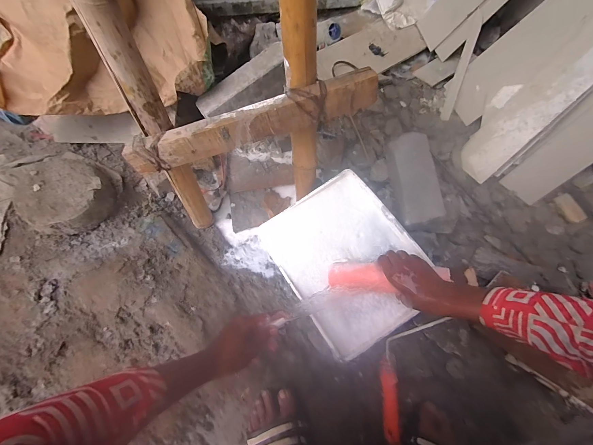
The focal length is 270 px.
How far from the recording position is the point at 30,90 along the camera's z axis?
2.061 feet

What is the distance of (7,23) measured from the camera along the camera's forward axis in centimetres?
64.8

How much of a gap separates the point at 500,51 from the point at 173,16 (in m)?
0.863

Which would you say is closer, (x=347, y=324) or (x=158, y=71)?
(x=347, y=324)

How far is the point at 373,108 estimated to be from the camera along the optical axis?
78.7cm

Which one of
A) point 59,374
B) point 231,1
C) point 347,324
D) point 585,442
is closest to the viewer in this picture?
point 585,442

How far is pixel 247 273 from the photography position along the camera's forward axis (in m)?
0.695

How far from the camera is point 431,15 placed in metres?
0.870

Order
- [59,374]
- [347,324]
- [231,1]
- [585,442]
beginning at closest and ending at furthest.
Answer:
[585,442] → [347,324] → [59,374] → [231,1]

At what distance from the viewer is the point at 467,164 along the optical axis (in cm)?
74.1

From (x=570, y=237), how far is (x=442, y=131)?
0.453 meters

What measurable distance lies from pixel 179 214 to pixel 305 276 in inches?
15.73

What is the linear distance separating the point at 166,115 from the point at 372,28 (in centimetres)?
77.4

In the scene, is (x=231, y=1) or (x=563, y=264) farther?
(x=231, y=1)

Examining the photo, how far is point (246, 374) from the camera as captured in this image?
56.6 centimetres

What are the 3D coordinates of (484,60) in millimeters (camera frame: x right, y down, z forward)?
(524, -450, 745)

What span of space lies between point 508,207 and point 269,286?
0.681m

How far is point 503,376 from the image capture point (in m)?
0.614

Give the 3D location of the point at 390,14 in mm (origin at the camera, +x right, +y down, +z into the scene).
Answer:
(310, -682, 877)

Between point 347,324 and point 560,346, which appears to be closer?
point 560,346

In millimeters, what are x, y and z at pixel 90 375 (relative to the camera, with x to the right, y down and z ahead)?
(-477, 354, 619)

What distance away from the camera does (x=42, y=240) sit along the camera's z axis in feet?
2.238

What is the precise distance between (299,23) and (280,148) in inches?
16.45
